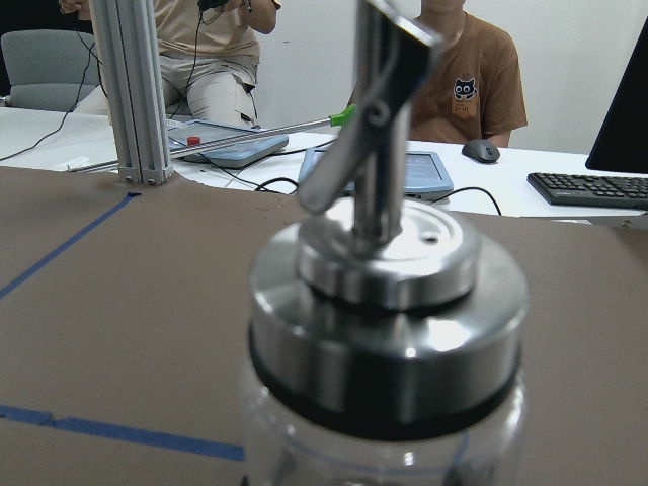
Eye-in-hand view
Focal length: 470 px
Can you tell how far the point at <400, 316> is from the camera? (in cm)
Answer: 16.4 centimeters
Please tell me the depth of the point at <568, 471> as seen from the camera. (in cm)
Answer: 28.2 centimeters
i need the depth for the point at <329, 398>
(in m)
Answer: 0.163 meters
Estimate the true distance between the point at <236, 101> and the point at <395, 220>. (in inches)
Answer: 55.9 inches
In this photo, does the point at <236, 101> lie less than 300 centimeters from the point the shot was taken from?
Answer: Yes
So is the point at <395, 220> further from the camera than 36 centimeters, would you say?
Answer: No
